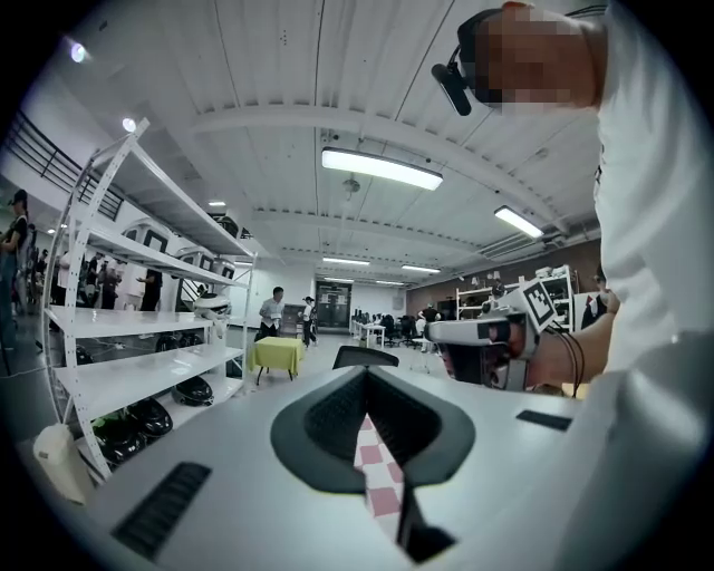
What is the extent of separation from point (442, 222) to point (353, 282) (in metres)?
2.99

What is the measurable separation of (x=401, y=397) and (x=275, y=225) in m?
4.01

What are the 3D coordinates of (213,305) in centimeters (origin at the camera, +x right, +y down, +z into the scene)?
(-144.5, 19.5, 134.4)

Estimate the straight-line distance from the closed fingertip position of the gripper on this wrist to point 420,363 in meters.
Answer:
4.21

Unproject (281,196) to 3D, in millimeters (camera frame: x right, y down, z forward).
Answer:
(-1278, -1437, 2402)

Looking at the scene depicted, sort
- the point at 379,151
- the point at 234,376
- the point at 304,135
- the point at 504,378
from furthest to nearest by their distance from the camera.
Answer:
the point at 234,376
the point at 379,151
the point at 304,135
the point at 504,378

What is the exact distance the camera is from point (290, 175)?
1947 mm

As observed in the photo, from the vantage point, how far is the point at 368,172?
1454mm

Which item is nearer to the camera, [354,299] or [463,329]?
[463,329]

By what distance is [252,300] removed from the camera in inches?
200.89

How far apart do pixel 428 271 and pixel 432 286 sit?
458 millimetres

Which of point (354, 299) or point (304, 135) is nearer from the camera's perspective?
point (304, 135)

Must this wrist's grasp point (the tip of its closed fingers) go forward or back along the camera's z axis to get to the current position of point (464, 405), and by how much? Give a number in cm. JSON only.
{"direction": "back", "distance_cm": 5.8}

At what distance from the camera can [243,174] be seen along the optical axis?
72.05 inches

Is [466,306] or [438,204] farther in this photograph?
[466,306]

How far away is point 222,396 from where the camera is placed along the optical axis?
4.302 ft

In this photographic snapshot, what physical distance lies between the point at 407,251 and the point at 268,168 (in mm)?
3600

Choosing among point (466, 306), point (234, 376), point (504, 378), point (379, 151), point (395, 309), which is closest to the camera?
point (504, 378)

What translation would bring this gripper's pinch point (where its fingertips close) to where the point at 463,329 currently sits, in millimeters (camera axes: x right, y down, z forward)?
(117, 1, 73)

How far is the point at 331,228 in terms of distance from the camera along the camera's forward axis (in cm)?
299.0

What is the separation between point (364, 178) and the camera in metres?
2.02

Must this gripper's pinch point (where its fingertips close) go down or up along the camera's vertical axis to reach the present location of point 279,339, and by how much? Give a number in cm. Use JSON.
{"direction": "down", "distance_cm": 87.0}

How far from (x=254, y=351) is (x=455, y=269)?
4973 mm

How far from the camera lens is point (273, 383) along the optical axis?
2271 millimetres

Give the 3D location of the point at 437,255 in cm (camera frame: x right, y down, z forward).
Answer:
(215.2, -81.8, 441.5)

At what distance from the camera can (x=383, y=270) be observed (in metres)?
4.75

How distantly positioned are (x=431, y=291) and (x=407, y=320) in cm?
109.0
